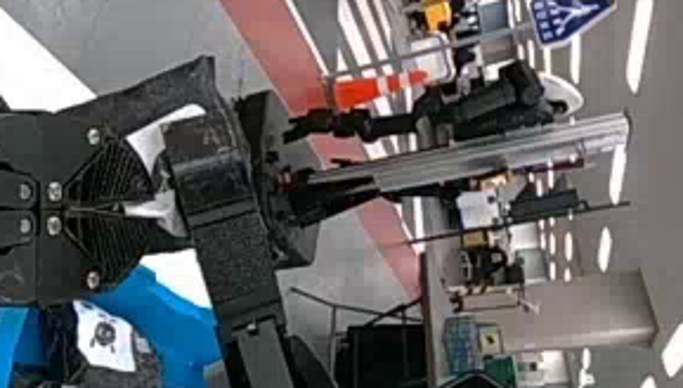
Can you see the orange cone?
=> Yes.
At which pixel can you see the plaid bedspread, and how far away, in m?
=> No plaid bedspread in view, so I can't say.
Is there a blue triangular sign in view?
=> Yes.
